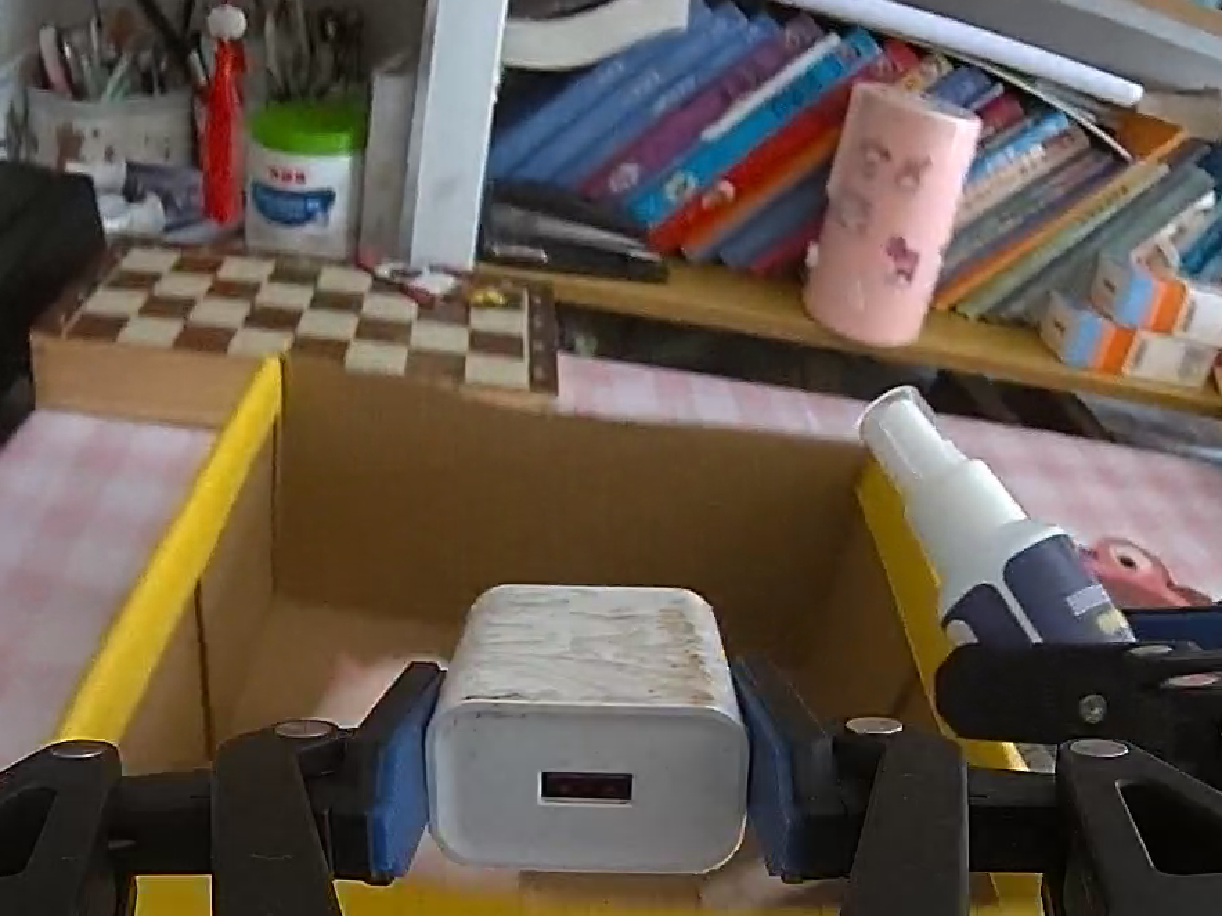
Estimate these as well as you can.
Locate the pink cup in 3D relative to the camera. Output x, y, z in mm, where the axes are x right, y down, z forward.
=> [190, -175, 606]
